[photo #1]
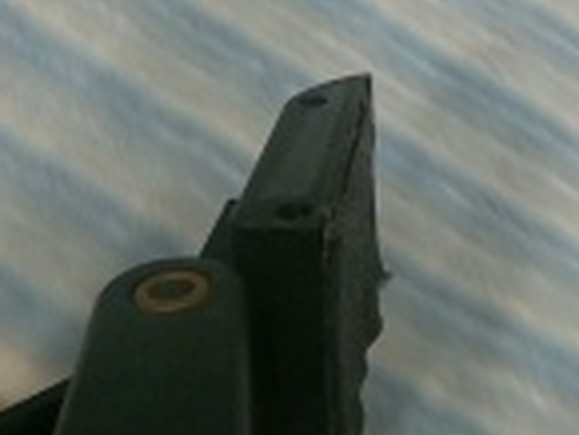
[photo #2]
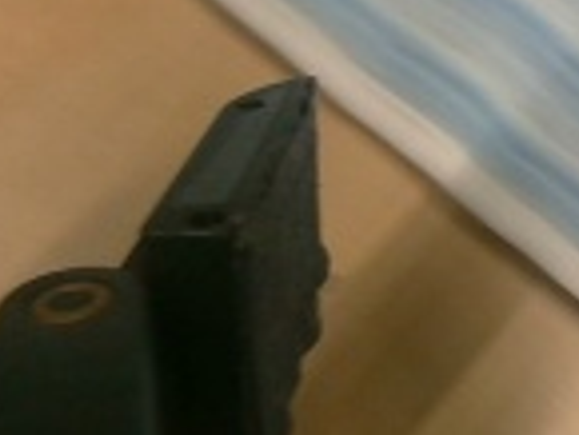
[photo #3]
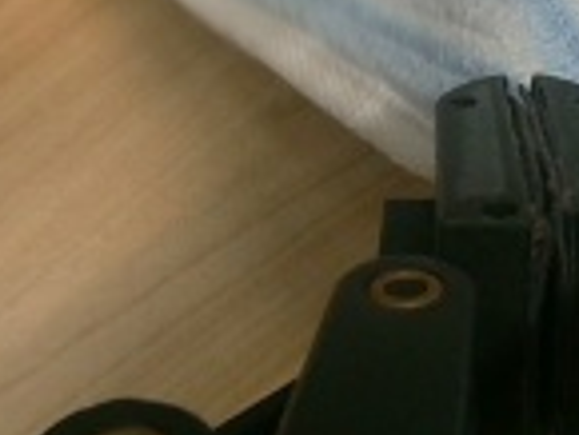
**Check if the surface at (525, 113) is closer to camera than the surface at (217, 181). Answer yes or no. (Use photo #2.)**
No

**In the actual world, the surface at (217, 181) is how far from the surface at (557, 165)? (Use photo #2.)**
Just about 84mm.

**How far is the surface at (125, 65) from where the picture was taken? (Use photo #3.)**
The depth is 170mm.

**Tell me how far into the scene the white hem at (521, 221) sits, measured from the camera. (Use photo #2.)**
Somewhere near 147mm.

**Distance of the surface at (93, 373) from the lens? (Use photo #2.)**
The surface at (93, 373) sits about 67mm away.

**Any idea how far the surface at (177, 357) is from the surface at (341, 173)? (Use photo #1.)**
The distance is about 26mm.

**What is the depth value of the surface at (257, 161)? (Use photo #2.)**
87mm.

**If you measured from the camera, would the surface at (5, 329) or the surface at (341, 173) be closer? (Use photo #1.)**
the surface at (341, 173)

